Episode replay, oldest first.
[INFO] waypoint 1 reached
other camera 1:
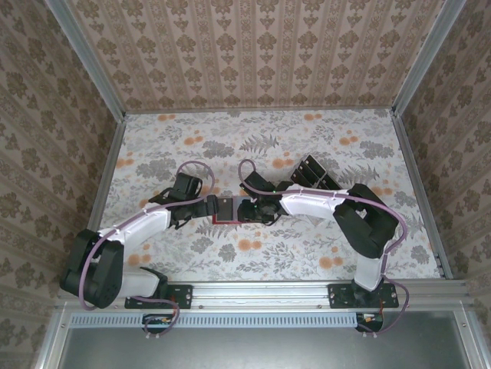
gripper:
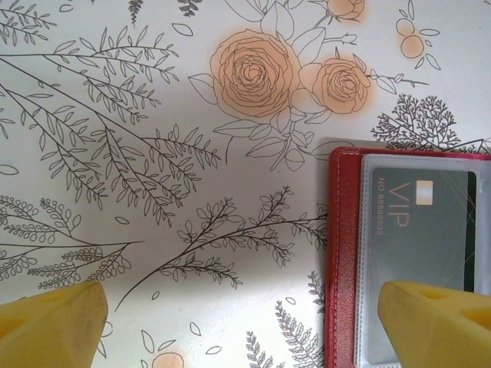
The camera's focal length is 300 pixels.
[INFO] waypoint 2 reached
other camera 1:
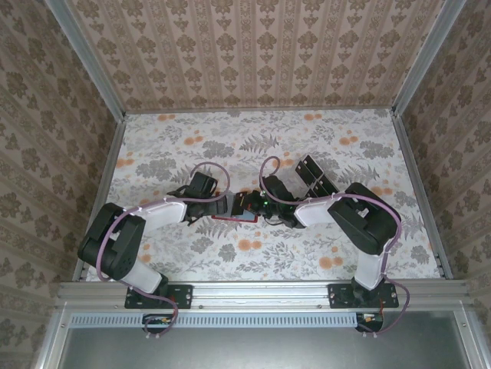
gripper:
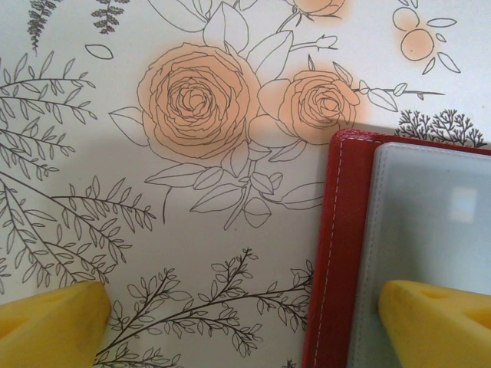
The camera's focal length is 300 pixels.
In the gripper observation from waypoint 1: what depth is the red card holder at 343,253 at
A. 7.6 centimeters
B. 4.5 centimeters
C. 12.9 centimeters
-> C
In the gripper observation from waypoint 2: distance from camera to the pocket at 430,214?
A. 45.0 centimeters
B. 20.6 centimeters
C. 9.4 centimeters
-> C
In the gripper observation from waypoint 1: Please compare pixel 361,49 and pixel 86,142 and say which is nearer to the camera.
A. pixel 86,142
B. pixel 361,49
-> A
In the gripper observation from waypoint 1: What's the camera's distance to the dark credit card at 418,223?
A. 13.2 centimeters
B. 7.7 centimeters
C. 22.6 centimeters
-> A
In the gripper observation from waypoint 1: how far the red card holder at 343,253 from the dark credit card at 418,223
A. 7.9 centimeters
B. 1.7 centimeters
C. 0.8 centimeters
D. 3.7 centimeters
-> D
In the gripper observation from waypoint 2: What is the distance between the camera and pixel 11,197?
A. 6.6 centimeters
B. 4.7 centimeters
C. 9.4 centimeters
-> C
